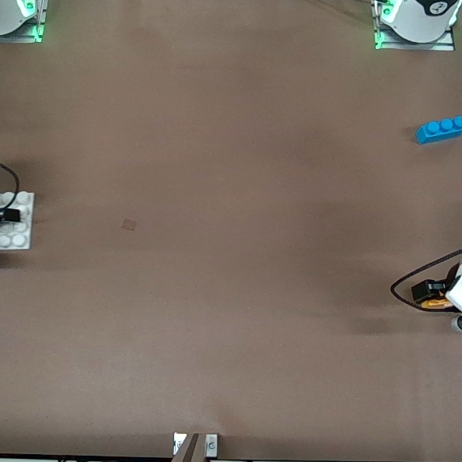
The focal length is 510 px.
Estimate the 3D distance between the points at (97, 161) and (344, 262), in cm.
59.4
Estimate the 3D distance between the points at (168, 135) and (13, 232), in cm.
40.5
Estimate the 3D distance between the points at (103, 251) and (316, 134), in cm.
55.3
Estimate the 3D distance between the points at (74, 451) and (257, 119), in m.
0.802
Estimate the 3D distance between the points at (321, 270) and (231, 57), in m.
0.556
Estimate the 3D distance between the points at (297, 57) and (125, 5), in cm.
45.7
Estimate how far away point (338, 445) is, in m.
0.965
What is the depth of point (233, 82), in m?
1.222
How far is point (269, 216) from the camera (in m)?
1.117
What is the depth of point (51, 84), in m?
1.224
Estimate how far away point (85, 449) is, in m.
0.965
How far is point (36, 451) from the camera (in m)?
0.967
